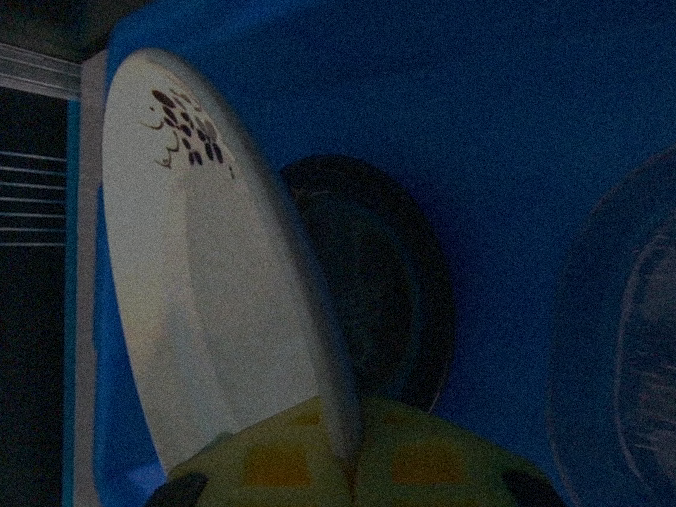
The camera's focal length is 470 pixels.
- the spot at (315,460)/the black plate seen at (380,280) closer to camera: the spot at (315,460)
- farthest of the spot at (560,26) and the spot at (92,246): the spot at (92,246)
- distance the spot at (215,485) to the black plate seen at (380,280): 15.0 cm
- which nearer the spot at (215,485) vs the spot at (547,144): the spot at (215,485)
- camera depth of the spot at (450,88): 19.8 cm
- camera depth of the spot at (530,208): 17.6 cm
